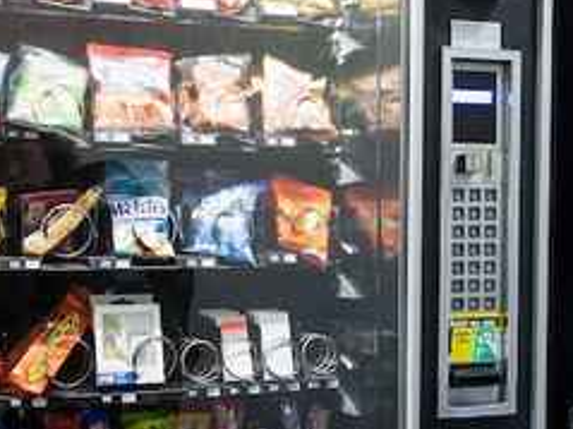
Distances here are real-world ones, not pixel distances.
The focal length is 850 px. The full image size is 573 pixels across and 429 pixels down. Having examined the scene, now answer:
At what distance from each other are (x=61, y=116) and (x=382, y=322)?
0.74 metres

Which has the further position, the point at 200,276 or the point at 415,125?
the point at 200,276

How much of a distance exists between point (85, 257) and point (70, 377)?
10.3 inches

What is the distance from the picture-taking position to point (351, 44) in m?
1.83

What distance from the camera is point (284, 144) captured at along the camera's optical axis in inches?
67.6

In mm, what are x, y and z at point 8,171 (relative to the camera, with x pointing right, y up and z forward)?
(-573, 89, 1694)

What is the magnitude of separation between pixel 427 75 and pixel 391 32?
0.39ft

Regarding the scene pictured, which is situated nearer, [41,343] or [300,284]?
[41,343]

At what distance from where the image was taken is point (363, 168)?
182 centimetres

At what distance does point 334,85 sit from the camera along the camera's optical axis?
186 cm

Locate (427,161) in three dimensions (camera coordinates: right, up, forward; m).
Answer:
(0.25, 0.10, 1.60)

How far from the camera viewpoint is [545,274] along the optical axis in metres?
1.66

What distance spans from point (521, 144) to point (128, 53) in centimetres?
77

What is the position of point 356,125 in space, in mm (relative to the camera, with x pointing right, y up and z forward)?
(138, 185, 1816)

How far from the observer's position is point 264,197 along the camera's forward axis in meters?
1.84

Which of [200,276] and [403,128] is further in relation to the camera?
[200,276]

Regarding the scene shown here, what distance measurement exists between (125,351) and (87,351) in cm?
9

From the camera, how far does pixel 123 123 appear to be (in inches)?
64.2

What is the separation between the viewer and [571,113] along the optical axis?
1650 mm

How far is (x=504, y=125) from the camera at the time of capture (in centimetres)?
165

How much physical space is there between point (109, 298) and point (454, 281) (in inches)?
26.4
